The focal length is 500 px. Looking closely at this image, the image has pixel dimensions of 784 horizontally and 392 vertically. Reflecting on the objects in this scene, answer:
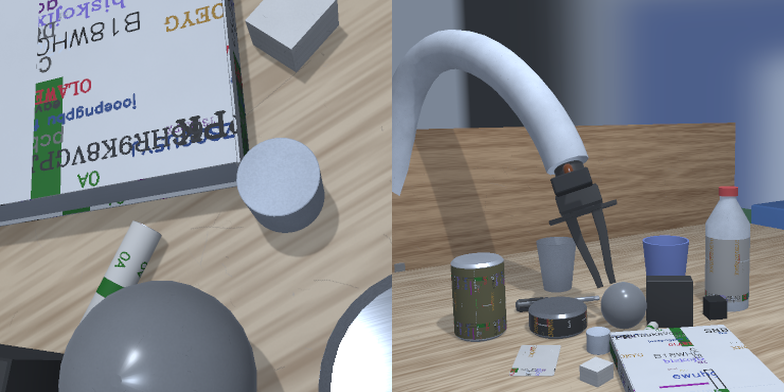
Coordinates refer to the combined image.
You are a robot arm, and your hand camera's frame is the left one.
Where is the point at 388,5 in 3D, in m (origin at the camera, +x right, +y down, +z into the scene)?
(0.086, -0.085, 0.225)

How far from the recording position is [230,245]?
21.2 cm

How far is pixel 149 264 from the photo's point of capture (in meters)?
0.220

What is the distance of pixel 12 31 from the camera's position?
254mm

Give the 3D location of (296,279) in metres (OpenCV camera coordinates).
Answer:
(0.040, 0.034, 0.199)

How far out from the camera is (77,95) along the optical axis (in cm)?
22.8

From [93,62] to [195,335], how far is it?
141mm

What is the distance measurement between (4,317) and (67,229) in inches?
1.99

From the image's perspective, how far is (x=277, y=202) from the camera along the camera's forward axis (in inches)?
7.26

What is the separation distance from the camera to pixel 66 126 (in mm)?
225

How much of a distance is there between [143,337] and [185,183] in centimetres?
8.7

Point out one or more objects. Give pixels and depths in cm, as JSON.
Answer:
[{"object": "cylinder", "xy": [281, 185], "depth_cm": 18.6}, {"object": "battery", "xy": [127, 262], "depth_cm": 20.8}, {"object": "ball", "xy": [157, 376], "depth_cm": 13.8}]

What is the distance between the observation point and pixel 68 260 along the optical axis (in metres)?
0.233

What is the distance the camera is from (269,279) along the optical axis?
20.2 centimetres
